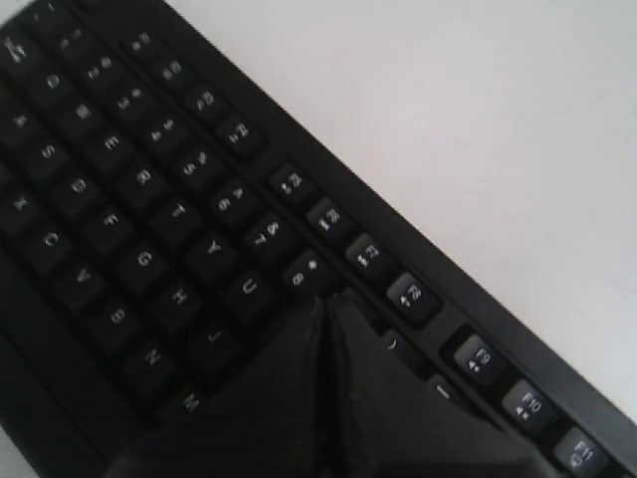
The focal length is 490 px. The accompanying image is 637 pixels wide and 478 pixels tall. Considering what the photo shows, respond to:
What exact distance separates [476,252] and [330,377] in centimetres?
10.7

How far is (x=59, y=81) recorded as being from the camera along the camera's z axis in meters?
0.189

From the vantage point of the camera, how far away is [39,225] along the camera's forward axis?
17.3cm

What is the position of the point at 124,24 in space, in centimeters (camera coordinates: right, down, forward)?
(-7.7, -7.7, 19.7)

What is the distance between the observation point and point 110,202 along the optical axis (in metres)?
0.174

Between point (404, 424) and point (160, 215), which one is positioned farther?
point (160, 215)

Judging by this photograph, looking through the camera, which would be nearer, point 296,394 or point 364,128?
point 296,394

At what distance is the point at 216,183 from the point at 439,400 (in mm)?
123

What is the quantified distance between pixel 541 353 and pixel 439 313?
33 millimetres

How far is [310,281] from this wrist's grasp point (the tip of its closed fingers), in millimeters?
45

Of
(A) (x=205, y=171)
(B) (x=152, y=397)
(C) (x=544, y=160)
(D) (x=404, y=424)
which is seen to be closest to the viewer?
(D) (x=404, y=424)

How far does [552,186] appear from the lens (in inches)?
7.63

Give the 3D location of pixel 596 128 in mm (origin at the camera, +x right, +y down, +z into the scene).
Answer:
(113, -37, 201)

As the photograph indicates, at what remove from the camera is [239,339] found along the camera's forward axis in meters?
0.159

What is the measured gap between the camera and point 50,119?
18.5 cm

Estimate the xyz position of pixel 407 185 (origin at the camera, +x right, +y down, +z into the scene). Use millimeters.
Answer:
(36, -13, 195)

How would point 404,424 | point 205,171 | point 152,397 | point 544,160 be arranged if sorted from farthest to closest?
point 544,160, point 205,171, point 152,397, point 404,424

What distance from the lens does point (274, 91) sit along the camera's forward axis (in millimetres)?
207

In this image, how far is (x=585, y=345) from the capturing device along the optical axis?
176mm

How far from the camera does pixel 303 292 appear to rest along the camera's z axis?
0.162 meters

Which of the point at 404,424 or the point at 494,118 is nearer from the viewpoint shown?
the point at 404,424

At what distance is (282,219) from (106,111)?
0.079 m

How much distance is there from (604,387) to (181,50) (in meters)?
0.198

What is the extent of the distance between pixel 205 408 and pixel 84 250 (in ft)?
0.402

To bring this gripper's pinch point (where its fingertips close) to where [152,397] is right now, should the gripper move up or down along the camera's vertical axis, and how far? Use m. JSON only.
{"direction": "down", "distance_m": 0.023}

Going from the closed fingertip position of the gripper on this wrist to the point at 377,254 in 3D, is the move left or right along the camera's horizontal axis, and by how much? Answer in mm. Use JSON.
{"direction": "right", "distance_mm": 19}

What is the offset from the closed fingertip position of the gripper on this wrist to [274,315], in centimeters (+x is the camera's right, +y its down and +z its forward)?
(-1.6, -0.2, 4.1)
